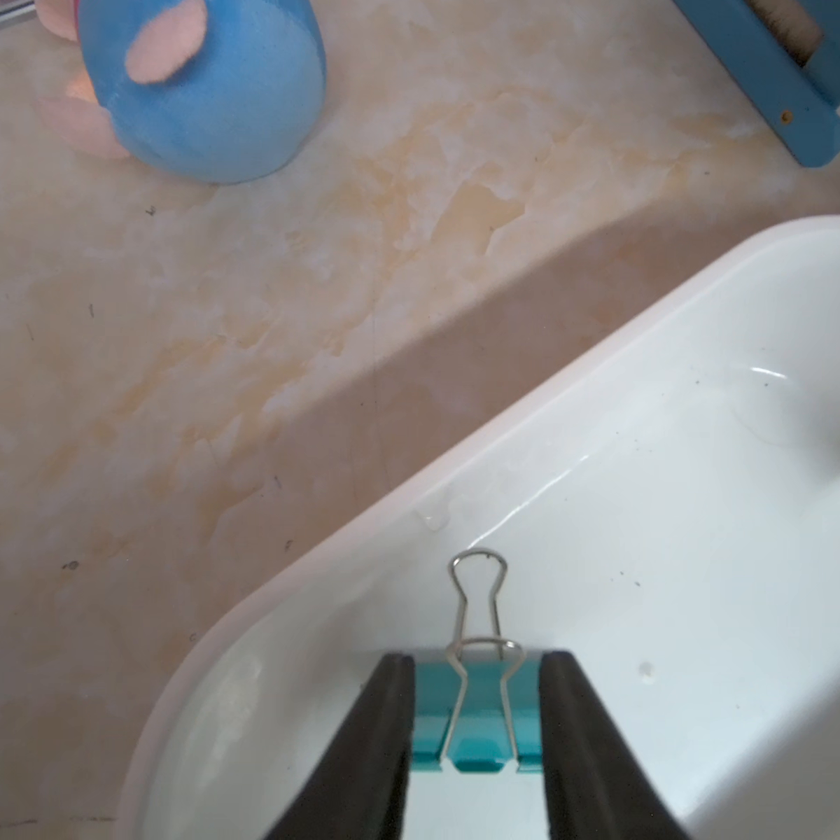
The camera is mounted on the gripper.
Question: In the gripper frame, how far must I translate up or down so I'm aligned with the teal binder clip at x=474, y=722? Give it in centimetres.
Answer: Go 5.0 centimetres down.

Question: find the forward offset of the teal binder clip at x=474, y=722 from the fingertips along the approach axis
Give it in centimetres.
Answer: Looks like 2.3 centimetres.

